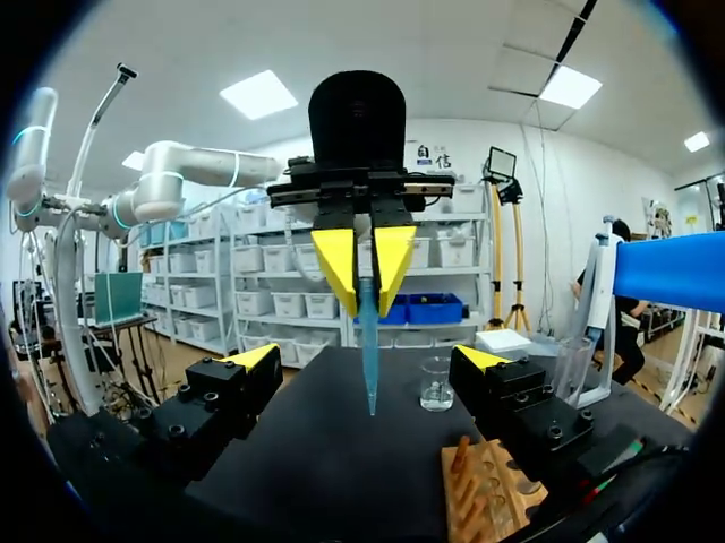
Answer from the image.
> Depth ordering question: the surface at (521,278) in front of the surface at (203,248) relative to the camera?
Yes
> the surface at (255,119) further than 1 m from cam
Yes
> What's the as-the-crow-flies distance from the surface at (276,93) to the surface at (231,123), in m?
0.8 m
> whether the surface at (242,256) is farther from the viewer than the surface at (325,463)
Yes
